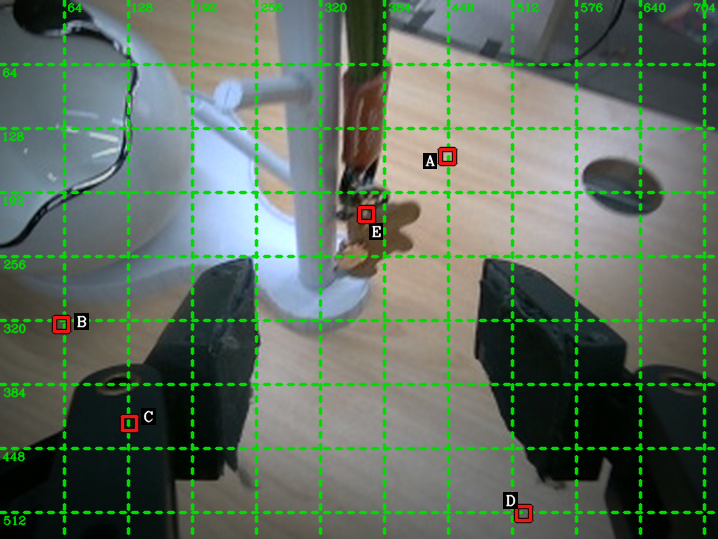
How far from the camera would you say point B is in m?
0.251
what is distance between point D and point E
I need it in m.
0.146
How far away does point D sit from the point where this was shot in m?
0.215
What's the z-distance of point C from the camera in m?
0.059
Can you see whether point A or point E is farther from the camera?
point A
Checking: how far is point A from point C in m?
0.300
